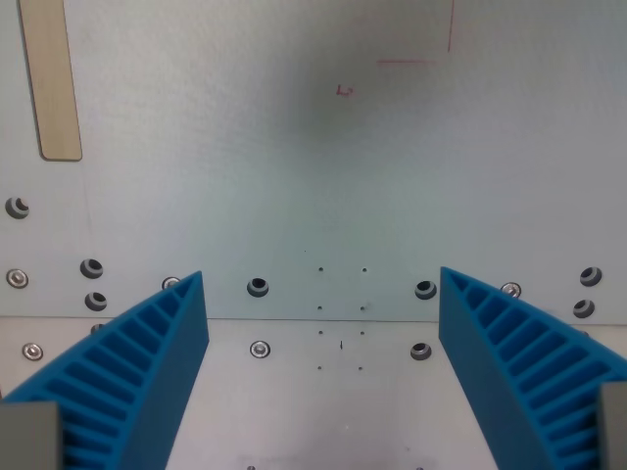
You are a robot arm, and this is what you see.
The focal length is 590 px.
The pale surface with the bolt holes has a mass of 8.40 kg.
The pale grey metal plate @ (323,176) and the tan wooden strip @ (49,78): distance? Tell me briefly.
Close to 210 mm.
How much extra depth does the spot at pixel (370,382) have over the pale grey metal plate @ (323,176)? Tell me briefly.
It's 86 mm deeper.
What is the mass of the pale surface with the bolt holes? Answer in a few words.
8.40 kg
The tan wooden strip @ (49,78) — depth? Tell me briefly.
About 429 mm from the camera.
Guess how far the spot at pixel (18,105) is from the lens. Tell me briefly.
About 437 mm.
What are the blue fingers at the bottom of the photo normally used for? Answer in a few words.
Gripping and holding objects
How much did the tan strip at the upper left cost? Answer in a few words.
Can't tell from the photo
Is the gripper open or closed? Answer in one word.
Open
